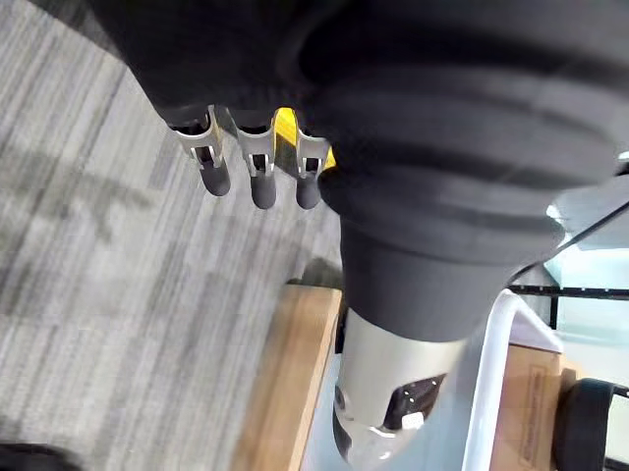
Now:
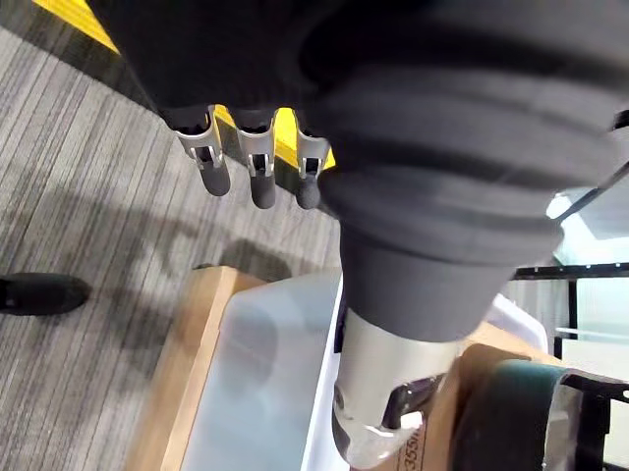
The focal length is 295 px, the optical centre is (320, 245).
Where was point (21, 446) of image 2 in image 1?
[175, 419]
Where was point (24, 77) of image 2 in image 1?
hidden
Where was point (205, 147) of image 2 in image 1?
on the gripper
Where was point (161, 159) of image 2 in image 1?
hidden
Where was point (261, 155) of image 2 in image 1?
on the gripper
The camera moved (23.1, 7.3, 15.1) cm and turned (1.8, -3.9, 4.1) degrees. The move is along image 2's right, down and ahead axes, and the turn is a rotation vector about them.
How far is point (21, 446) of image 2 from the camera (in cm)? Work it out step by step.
Same point in image 1: (175, 419)
Lens distortion: too large to triangulate
Depth by eye ≈ 43.1 cm
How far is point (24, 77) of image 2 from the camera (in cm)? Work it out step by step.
Same point in image 1: hidden, so can't triangulate
Depth by eye ≈ 47.3 cm
